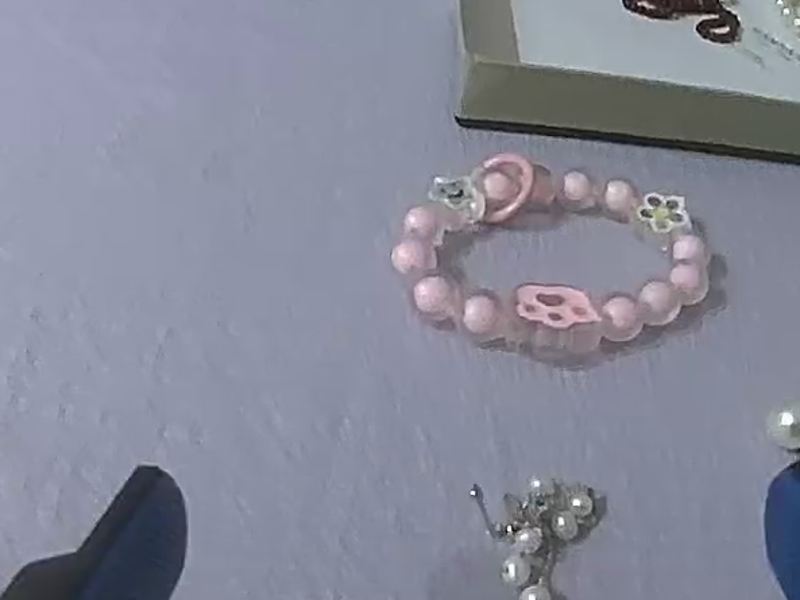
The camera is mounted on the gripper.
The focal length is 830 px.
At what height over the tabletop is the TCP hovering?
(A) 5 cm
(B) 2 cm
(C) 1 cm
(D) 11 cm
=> A
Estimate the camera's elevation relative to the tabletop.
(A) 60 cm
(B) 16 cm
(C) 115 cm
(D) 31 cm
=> B
